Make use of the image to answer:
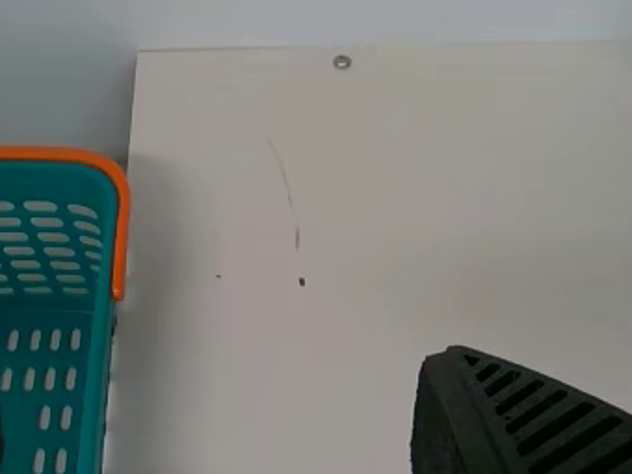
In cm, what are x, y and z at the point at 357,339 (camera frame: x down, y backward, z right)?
(6.8, -47.7, 2.7)

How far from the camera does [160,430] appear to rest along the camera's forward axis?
43.7cm

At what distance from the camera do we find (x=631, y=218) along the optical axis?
537mm

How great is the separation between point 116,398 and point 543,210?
327 mm

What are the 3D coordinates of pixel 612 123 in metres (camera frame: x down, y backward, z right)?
(-0.086, -0.584, 0.226)

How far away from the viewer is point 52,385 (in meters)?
0.574

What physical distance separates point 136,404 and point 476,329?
227 mm

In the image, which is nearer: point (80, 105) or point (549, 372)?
point (549, 372)

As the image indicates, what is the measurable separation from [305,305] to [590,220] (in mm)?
215

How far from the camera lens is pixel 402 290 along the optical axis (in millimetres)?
497

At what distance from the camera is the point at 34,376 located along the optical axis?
577 millimetres

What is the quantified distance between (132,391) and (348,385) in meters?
0.138

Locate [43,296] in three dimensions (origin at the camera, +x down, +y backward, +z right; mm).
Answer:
(50, -599, -232)

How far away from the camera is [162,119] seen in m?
0.567

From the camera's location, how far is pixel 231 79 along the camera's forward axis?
592 mm

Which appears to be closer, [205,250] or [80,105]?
[205,250]

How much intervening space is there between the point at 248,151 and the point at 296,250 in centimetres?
9.3

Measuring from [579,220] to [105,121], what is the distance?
417 mm

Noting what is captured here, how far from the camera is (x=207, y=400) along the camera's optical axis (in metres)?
0.449

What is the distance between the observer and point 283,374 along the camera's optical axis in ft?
1.512
